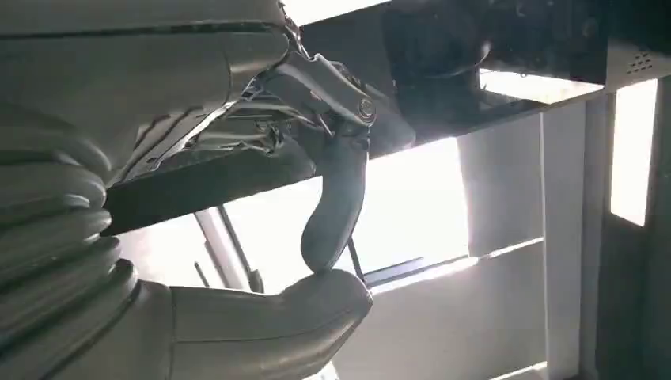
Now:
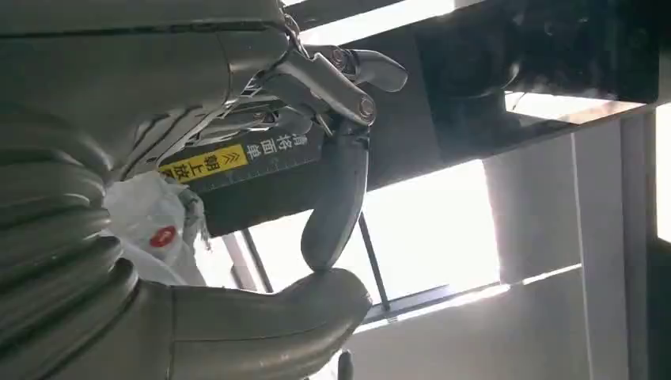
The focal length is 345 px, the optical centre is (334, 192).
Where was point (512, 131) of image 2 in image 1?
[482, 110]
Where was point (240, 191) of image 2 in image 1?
[214, 167]
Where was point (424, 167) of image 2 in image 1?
[396, 144]
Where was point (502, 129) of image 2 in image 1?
[472, 108]
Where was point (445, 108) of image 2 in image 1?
[417, 86]
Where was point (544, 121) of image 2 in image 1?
[514, 101]
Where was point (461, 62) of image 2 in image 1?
[434, 41]
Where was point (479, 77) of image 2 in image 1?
[450, 56]
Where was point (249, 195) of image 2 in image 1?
[223, 171]
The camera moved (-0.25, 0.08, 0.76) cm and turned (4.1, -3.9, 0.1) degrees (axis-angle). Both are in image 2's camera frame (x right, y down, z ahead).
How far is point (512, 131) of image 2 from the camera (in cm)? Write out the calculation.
Match in image 1: (482, 110)
Lens distortion: small
Without the rotation = (482, 110) rotated by (-4.1, 3.9, -0.1) degrees = (508, 133)
Parallax in x = 508 - 512 = -4 px, too small to triangulate
Depth ≈ 35.5 cm
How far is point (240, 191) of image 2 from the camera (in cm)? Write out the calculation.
Match in image 1: (214, 167)
Lens distortion: small
Without the rotation = (214, 167) rotated by (-4.1, 3.9, -0.1) degrees = (240, 192)
Parallax in y = 192 - 191 = 1 px, too small to triangulate
Depth ≈ 31.6 cm
